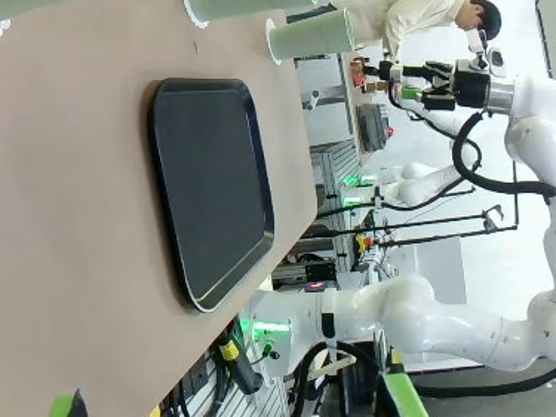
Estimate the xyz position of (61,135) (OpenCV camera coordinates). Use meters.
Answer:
(-0.170, -0.058, 0.399)

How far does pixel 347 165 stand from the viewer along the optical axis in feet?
9.005

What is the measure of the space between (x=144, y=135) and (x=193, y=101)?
0.152 meters

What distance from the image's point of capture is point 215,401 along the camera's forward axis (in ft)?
3.040

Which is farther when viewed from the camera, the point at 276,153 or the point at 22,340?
the point at 276,153

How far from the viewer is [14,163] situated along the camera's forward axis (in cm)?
33.9

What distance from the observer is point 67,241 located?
0.390 m

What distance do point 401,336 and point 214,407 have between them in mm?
382

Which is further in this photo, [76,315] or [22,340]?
[76,315]

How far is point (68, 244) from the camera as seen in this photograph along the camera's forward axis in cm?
39.3

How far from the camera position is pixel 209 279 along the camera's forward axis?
656mm

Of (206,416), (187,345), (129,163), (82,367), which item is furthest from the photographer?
(206,416)

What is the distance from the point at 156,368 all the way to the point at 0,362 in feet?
0.716

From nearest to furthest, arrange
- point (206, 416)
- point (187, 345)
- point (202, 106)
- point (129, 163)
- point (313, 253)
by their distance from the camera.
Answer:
point (129, 163) < point (187, 345) < point (202, 106) < point (206, 416) < point (313, 253)

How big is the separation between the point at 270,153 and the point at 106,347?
26.56 inches

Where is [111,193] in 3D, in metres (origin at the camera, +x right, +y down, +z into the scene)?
(-0.148, -0.013, 0.464)

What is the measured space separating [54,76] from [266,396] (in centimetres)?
94.9

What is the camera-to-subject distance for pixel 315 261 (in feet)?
8.668

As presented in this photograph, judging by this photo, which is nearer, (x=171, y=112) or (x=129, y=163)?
(x=129, y=163)

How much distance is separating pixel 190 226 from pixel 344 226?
2.079 m

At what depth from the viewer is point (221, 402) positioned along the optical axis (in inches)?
37.15

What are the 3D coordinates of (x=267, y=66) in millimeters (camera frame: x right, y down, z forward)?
(-20, -305, 1127)

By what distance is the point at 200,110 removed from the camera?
0.698 m
